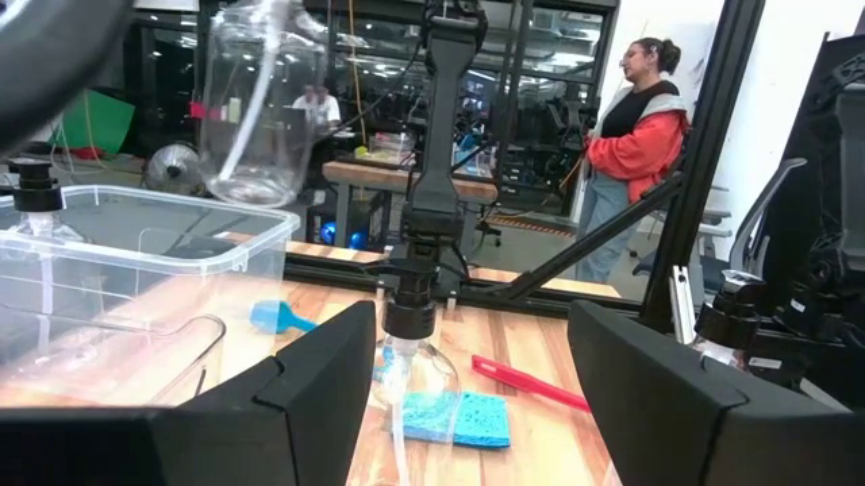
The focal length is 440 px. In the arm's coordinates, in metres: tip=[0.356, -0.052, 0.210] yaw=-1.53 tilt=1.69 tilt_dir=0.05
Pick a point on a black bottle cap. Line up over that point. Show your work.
Black bottle cap: pixel (37, 196)
Spot straight below the gripper: below the image
Offset right in the image ≈ -0.320 m
Offset up in the image ≈ 0.233 m
Image right, in the arm's axes = (cos(yaw), sin(yaw)) = (cos(-1.53), sin(-1.53)) = (0.041, -0.999)
Image up, in the arm's axes = (-sin(yaw), cos(yaw)) = (0.999, 0.041)
Move = offset right * image right + offset up * image up = -0.320 * (0.041, -0.999) + 0.233 * (0.999, 0.041) = (0.220, 0.329) m
Target = tip + move = (0.356, -0.052) + (0.220, 0.329) = (0.576, 0.277) m
Distance to move = sqrt(0.220^2 + 0.329^2) = 0.396 m
Already lined up (within 0.02 m)? 0.396 >= 0.02, so no
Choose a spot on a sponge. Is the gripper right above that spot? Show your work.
Sponge: pixel (481, 432)
Spot straight below the gripper: below the image
Offset right in the image ≈ 0.047 m
Offset up in the image ≈ 0.225 m
Image right, in the arm's axes = (cos(yaw), sin(yaw)) = (cos(-1.53), sin(-1.53)) = (0.041, -0.999)
Image up, in the arm's axes = (-sin(yaw), cos(yaw)) = (0.999, 0.041)
Move = offset right * image right + offset up * image up = 0.047 * (0.041, -0.999) + 0.225 * (0.999, 0.041) = (0.227, -0.038) m
Target = tip + move = (0.356, -0.052) + (0.227, -0.038) = (0.583, -0.090) m
Distance to move = sqrt(0.227^2 + (-0.038)^2) = 0.230 m
Lined up (within 0.02 m)? 0.230 >= 0.02, so no
